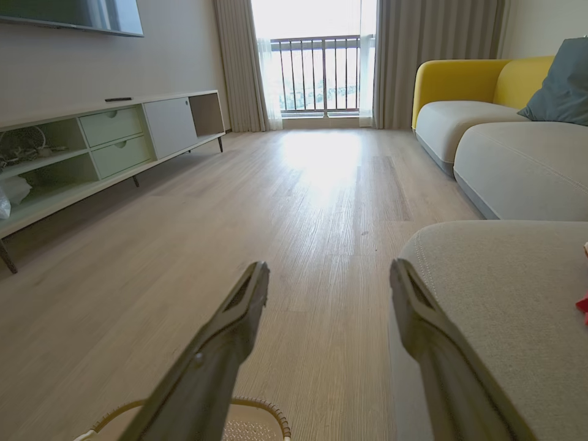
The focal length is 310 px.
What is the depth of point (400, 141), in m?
2.880
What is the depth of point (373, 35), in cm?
335.3
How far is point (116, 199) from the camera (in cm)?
178.9
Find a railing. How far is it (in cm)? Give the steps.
Pixel: (317, 60)
Opposite edges: (281, 78), (358, 74)
Apparent size = √((358 − 281)² + (78 − 74)²) = 77 px
Real size ≈ 92.0 cm
Distance = focal length × real size / apparent size = 310 × 92.0 / 77 = 370.4 cm
